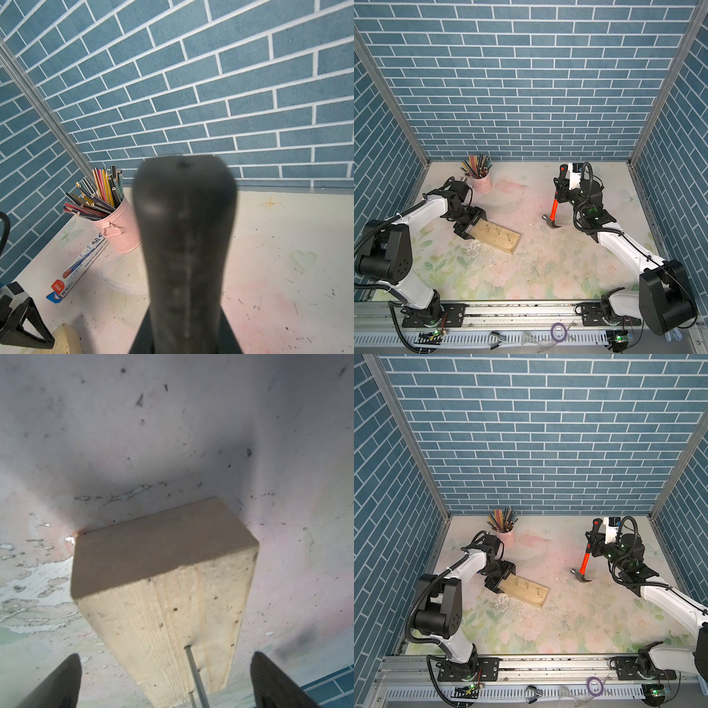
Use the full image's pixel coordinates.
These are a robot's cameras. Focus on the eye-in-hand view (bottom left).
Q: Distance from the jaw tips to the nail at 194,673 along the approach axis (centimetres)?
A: 1.7 cm
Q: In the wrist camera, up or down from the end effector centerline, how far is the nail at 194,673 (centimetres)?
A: down 3.9 cm
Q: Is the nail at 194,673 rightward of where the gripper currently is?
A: yes
